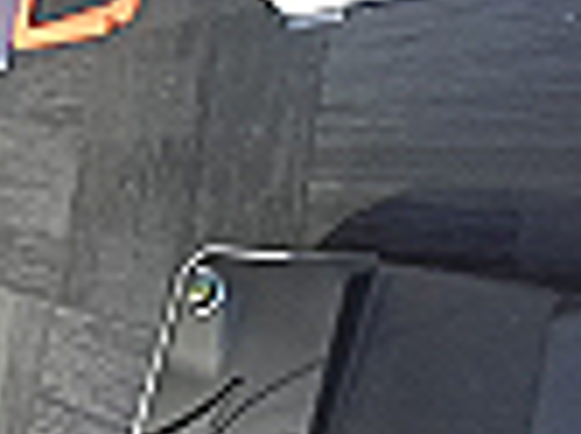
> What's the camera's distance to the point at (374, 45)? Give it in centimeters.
100.9 cm
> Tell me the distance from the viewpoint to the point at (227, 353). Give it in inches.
28.7 in
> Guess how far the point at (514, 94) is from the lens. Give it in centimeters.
88.8 cm
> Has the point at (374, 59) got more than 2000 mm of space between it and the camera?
nope
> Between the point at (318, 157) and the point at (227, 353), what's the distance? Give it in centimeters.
41.3 cm
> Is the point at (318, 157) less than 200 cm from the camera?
yep
